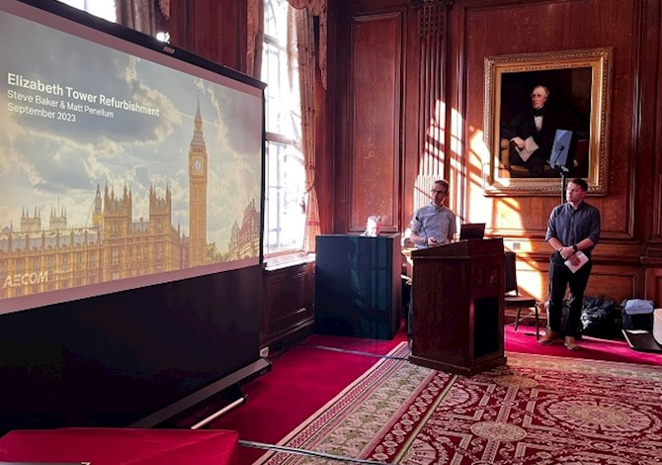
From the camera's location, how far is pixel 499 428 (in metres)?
3.63

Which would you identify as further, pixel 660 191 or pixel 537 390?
pixel 660 191

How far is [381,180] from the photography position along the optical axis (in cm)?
736

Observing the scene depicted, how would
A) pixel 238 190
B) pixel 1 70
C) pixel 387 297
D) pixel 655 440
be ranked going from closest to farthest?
1. pixel 1 70
2. pixel 655 440
3. pixel 238 190
4. pixel 387 297

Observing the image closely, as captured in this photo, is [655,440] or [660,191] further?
[660,191]

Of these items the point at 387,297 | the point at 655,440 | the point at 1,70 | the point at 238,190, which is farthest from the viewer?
the point at 387,297

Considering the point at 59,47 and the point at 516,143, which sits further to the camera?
the point at 516,143

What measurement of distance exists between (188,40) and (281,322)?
2.50m

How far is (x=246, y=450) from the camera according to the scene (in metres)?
3.29

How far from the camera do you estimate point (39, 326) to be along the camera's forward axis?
8.91 ft

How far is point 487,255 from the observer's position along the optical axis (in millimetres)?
4770

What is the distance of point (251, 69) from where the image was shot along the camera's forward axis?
5352 millimetres

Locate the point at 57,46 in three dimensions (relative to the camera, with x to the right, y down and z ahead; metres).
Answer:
(-1.20, -0.82, 2.77)

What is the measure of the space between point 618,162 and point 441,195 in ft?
6.42

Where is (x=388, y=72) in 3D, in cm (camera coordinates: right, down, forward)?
(67, -185, 730)

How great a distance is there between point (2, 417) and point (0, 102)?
4.14 feet

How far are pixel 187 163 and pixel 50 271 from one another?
117 centimetres

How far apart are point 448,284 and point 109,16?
2.92 metres

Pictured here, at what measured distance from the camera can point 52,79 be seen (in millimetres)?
2738

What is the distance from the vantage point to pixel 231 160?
417cm

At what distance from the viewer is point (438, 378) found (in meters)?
4.63

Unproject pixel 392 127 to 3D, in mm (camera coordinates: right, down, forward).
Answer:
(715, -1219, 7301)

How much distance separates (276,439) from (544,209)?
441cm
